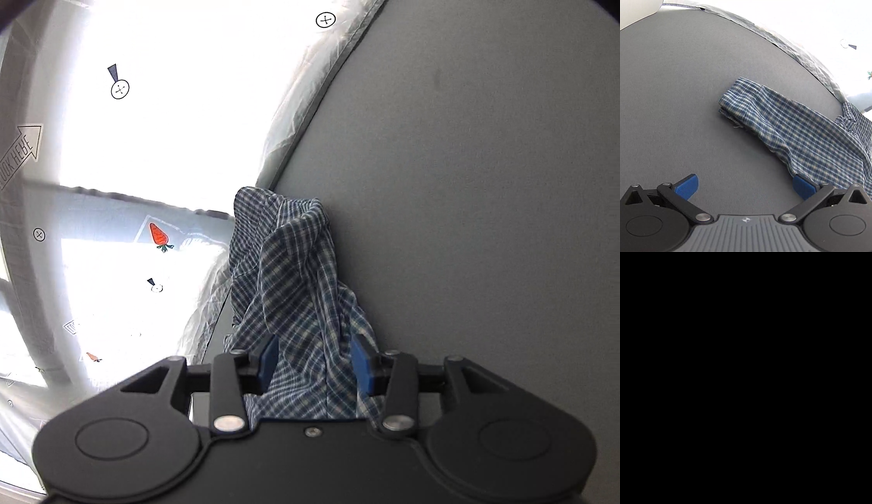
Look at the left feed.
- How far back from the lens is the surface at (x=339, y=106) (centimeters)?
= 31.0
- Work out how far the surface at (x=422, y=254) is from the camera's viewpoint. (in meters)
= 0.198
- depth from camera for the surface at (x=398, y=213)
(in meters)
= 0.222
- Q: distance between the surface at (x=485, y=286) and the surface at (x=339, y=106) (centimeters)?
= 27.0
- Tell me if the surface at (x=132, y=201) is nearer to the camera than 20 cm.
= No
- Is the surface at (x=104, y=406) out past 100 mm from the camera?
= No
